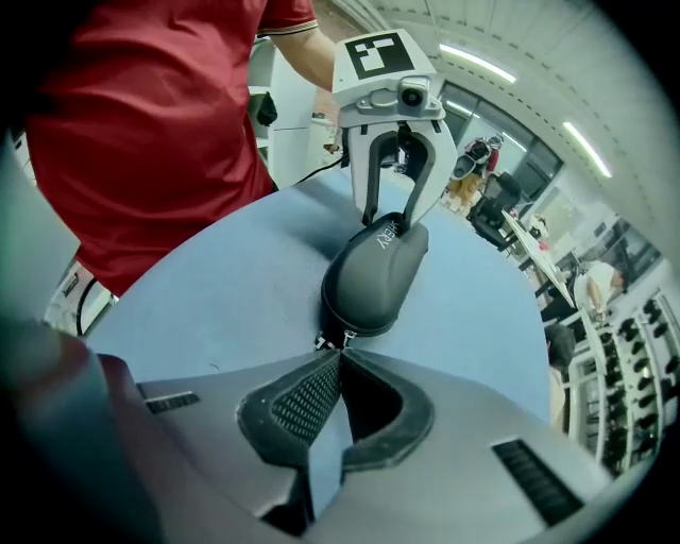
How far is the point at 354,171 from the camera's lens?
134 millimetres

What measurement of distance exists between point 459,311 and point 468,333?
2.9cm

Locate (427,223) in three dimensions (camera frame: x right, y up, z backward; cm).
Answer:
(16.7, 9.1, -28.5)

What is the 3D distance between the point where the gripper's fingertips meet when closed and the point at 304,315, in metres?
0.040

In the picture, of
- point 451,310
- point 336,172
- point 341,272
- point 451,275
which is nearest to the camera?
point 341,272

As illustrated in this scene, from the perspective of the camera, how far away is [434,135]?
108 mm

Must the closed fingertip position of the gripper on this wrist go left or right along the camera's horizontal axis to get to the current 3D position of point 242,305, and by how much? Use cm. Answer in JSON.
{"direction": "left", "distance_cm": 8.0}

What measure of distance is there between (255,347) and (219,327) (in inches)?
1.42

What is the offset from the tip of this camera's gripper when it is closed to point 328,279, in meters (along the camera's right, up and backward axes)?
(-0.003, 0.046, -0.008)

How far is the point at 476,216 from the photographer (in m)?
1.589

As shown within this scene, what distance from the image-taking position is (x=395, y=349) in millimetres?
132

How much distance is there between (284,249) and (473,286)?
277 millimetres

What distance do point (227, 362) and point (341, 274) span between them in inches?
4.35

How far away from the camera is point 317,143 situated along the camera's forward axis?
1703mm

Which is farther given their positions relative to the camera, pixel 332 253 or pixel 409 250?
pixel 332 253

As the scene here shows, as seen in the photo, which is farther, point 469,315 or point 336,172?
point 336,172

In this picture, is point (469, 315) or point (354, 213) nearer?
point (469, 315)

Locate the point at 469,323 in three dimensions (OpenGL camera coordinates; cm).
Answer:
(16.0, -6.8, -16.6)

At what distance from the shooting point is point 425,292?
0.180 m

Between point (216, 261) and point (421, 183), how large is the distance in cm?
21.0

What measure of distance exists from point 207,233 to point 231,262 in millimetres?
61

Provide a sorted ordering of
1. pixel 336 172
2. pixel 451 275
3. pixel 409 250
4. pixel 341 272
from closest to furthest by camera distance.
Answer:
pixel 341 272 < pixel 409 250 < pixel 451 275 < pixel 336 172

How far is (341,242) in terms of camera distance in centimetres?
19.7

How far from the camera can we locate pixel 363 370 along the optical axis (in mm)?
80

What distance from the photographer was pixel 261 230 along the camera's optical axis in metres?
0.178

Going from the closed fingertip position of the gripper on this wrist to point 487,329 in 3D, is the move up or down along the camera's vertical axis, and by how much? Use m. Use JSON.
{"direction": "down", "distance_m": 0.029}

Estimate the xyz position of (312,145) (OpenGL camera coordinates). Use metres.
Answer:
(-0.378, 1.593, -1.713)
